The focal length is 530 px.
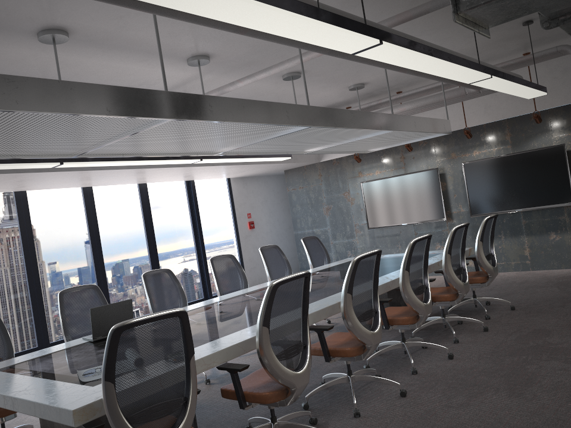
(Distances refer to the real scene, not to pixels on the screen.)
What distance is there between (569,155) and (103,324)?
287 inches

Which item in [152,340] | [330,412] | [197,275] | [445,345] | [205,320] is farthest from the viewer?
[197,275]

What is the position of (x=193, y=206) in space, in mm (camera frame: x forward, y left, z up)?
(10852, 1890, 159)

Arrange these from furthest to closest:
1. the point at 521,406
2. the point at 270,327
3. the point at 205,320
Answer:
the point at 205,320 > the point at 521,406 > the point at 270,327

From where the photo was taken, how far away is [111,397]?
8.19 ft

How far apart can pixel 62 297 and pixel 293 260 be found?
27.4 ft

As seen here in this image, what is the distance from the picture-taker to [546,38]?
23.8 ft

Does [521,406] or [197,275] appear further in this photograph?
[197,275]

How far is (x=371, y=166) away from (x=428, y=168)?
3.88 feet

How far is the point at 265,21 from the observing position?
98.5 inches

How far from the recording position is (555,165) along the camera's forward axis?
8.25 m

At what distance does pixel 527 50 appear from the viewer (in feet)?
25.4

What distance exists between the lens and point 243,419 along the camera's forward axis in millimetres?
4133

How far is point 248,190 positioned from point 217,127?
7.87 meters

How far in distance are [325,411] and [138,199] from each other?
683 centimetres

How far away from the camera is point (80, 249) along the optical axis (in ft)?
29.1

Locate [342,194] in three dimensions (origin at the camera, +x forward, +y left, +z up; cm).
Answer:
(1090, -118, 39)

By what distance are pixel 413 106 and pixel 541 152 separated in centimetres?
227

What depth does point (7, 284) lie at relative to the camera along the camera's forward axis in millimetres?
7909

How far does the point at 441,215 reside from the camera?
9481mm

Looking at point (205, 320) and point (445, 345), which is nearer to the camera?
point (205, 320)

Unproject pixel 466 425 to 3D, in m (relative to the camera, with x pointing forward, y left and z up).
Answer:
(3.44, -1.17, -1.37)

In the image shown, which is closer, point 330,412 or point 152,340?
point 152,340
